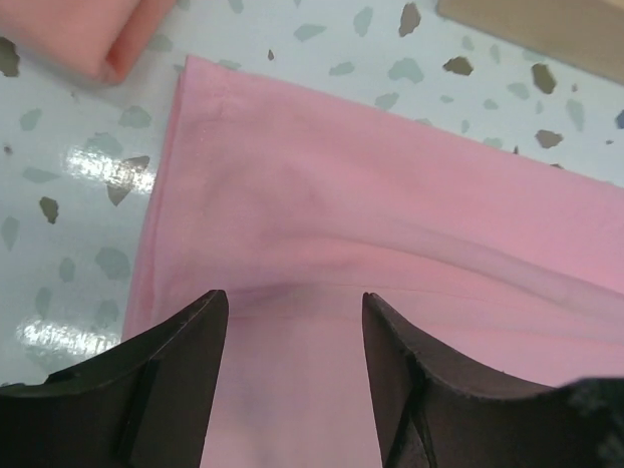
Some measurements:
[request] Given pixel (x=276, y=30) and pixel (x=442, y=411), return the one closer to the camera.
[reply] pixel (x=442, y=411)
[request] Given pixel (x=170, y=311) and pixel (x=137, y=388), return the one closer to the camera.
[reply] pixel (x=137, y=388)
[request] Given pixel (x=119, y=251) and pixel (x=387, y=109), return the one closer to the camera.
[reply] pixel (x=119, y=251)
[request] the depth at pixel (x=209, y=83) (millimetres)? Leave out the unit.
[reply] 196
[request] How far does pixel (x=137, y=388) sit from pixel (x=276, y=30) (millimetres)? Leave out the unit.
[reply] 189
